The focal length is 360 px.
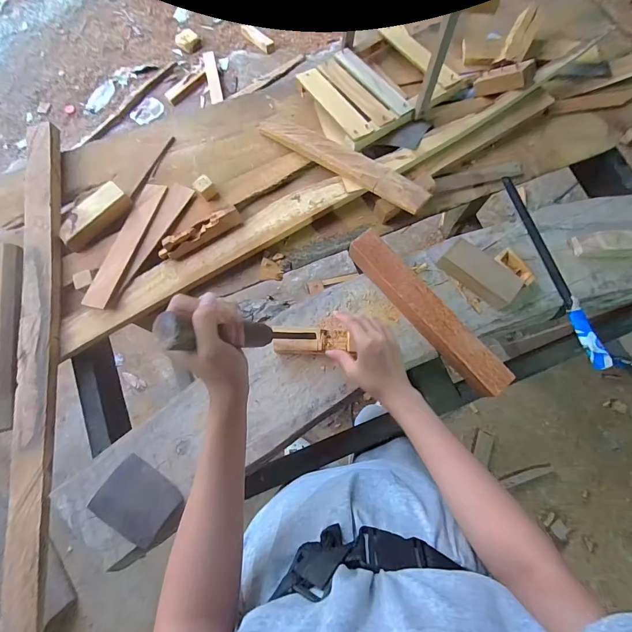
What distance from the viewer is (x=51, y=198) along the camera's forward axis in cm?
65.3

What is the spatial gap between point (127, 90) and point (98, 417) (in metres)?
1.654

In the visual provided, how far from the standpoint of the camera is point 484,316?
1.793 ft

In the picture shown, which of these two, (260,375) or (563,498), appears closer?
(260,375)

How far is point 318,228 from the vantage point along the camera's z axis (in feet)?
2.184

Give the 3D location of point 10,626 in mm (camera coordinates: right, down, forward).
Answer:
(-389, 396, 453)

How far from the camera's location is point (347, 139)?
25.37 inches

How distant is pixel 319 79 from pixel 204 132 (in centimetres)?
24.9

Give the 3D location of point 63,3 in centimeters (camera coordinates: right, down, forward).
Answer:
(-126.7, -156.7, 178.2)

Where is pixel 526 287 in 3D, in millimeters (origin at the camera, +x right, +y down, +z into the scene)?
(318, -43, 538)

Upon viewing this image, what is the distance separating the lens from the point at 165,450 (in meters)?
0.500

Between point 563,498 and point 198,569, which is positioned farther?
point 563,498

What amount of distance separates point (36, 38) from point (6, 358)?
2.060 m

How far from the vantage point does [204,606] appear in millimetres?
287

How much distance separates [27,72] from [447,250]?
2.259 metres

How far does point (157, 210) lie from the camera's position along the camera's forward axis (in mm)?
657

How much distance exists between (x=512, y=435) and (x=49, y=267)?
4.453 feet

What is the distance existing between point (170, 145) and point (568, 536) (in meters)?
1.586

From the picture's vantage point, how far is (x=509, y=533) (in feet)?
1.007

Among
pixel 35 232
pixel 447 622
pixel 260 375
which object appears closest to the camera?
pixel 447 622

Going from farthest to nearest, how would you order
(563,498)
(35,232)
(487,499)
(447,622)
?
(563,498)
(35,232)
(487,499)
(447,622)

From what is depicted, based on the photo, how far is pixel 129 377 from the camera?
124.8 cm

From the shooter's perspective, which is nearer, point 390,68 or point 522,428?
point 390,68
